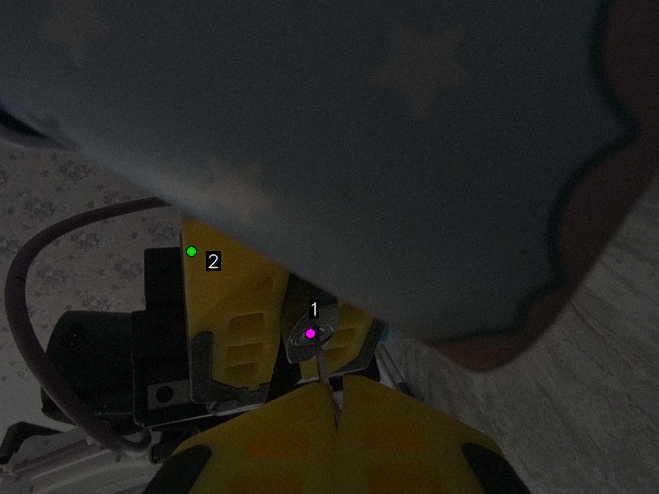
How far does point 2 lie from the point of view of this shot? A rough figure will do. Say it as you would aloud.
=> one hundred eleven millimetres
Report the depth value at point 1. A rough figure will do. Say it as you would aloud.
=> one hundred seven millimetres
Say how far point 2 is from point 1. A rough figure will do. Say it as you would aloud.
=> forty millimetres
